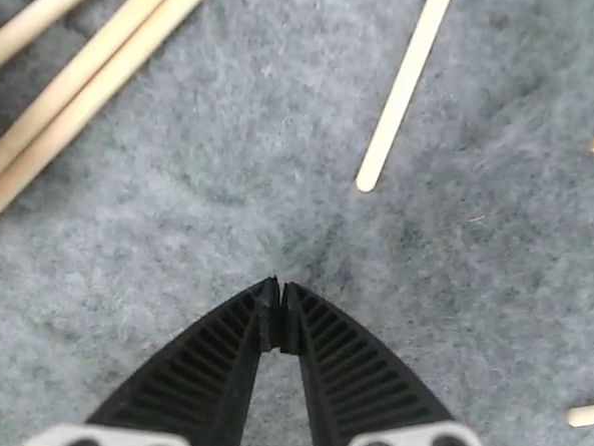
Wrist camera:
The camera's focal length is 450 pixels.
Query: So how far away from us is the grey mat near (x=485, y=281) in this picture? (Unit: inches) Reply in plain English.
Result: The distance from the camera to the grey mat near (x=485, y=281) is 5.5in.
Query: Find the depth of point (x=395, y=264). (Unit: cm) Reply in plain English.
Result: Measured from the camera, point (x=395, y=264) is 13.5cm away.
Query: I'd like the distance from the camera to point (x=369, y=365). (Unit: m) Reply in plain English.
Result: Relative to the camera, point (x=369, y=365) sits at a depth of 0.095m.
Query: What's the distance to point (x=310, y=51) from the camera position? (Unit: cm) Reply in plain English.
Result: In this image, the depth of point (x=310, y=51) is roughly 12.2cm.
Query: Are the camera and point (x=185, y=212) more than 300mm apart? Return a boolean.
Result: False
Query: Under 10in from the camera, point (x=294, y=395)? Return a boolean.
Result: True
